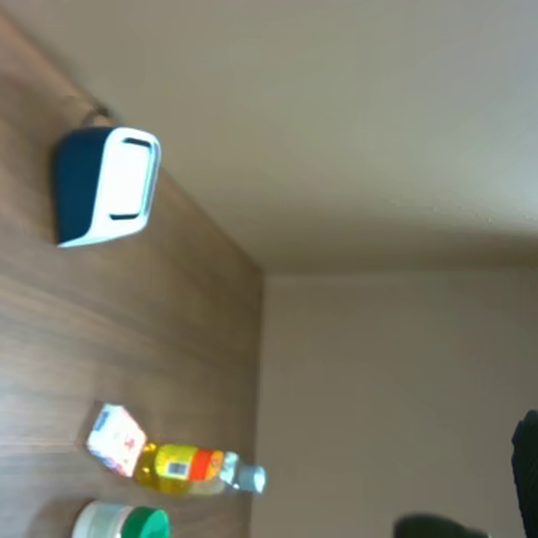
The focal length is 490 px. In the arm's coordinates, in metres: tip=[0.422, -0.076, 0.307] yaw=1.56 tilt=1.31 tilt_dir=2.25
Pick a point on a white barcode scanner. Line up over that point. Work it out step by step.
White barcode scanner: pixel (105, 156)
Where the gripper would land: left of the image
Offset right in the image ≈ 0.256 m
Offset up in the image ≈ 0.209 m
Image right, in the arm's axes = (cos(yaw), sin(yaw)) = (cos(1.56), sin(1.56)) = (0.011, 1.000)
Image up, in the arm's axes = (-sin(yaw), cos(yaw)) = (-1.000, 0.011)
Move = offset right × image right + offset up × image up = 0.256 × (0.011, 1.000) + 0.209 × (-1.000, 0.011) = (-0.206, 0.258) m
Target = tip + move = (0.422, -0.076) + (-0.206, 0.258) = (0.216, 0.182) m
Distance to move = √((-0.206)² + 0.258²) = 0.330 m
Lined up to begin with (within 0.02 m)? 0.330 ≥ 0.02, so no
